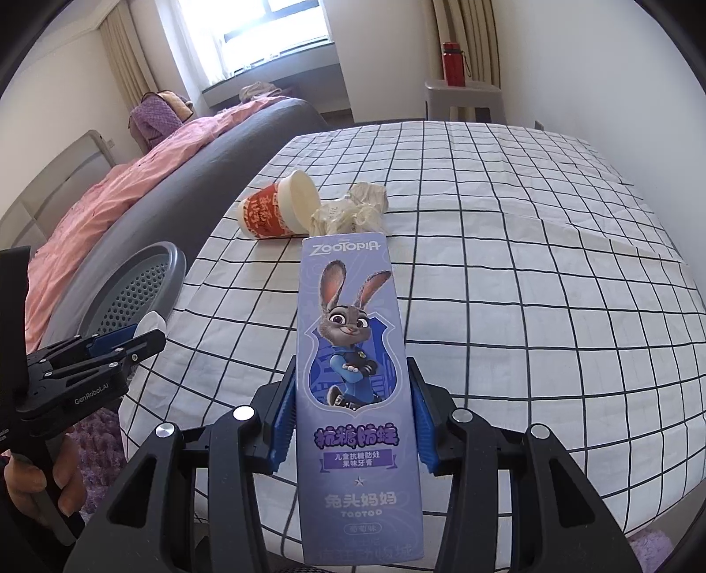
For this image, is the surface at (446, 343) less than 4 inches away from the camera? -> No
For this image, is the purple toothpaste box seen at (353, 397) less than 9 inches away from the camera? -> Yes
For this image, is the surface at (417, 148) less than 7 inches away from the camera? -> No
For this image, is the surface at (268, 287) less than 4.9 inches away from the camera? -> No
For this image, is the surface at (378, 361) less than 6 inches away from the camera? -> Yes
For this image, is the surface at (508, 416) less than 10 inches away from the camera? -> Yes
